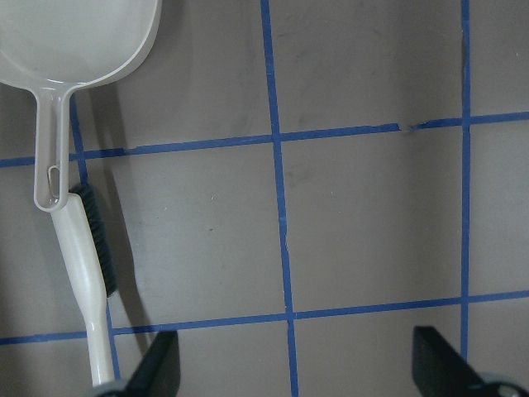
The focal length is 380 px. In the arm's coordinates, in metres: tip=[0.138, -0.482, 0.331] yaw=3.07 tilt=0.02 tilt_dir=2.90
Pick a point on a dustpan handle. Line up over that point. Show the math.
Dustpan handle: pixel (52, 134)
Going straight down, the gripper lands at: (271, 216)
Gap right in the picture ≈ -0.236 m
Gap up in the picture ≈ 0.105 m
Picture right, in the arm's axes = (cos(yaw), sin(yaw)) = (cos(3.07), sin(3.07)) = (-0.997, 0.072)
Picture up, in the arm's axes = (-sin(yaw), cos(yaw)) = (-0.072, -0.997)
Move = gap right × picture right + gap up × picture up = -0.236 × (-0.997, 0.072) + 0.105 × (-0.072, -0.997) = (0.228, -0.122) m
Target = tip + move = (0.138, -0.482) + (0.228, -0.122) = (0.366, -0.604) m
Length of the move = √(0.228² + (-0.122)²) = 0.259 m
Lined up before moving (within 0.02 m)? 0.259 ≥ 0.02, so no
